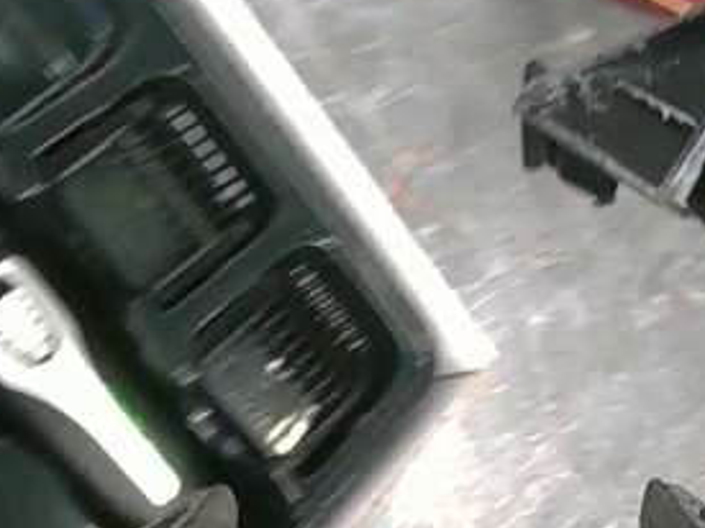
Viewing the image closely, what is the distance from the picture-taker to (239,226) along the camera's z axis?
291mm

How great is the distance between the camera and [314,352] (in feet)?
0.976

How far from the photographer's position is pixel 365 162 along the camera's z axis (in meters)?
0.379

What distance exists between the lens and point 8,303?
25.5 centimetres

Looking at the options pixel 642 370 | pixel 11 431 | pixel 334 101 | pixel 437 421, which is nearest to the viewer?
pixel 11 431

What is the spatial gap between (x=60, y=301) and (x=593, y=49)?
11.08 inches

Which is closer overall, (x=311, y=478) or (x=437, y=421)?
(x=311, y=478)

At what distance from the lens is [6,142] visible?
263 millimetres

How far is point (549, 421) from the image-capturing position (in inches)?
15.95

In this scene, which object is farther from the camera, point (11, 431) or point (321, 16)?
point (321, 16)

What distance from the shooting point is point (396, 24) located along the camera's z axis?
396mm

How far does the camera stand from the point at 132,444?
10.53 inches

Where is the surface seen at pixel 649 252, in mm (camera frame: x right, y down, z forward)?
(136, -5, 453)

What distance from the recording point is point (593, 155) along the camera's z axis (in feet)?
1.026

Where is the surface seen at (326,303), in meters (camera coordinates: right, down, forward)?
(-0.007, 0.012, 0.301)

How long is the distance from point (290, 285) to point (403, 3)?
153mm

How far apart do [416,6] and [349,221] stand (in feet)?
0.443

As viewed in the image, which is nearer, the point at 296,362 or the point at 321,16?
the point at 296,362

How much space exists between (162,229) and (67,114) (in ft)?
0.123

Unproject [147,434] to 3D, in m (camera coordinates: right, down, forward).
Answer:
(-0.054, 0.046, 0.271)

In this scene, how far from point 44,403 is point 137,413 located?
0.024 metres

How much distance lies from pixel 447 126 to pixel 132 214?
0.530ft

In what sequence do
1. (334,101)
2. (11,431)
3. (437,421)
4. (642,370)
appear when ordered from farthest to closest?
(642,370) > (334,101) > (437,421) > (11,431)
